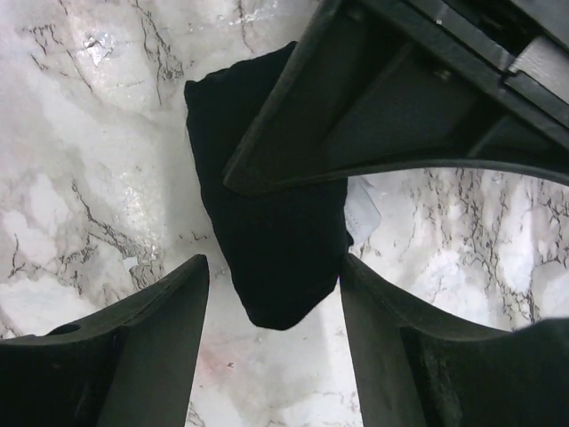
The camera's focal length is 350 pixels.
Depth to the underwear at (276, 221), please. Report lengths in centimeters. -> 14.2 centimeters
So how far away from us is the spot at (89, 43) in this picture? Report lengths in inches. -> 5.5 inches
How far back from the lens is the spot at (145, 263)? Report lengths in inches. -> 6.7 inches
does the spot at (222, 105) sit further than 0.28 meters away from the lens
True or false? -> false
